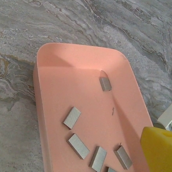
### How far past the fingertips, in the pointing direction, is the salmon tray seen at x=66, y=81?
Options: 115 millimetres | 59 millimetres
115 millimetres

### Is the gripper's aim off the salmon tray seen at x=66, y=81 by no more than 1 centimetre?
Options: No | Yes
No

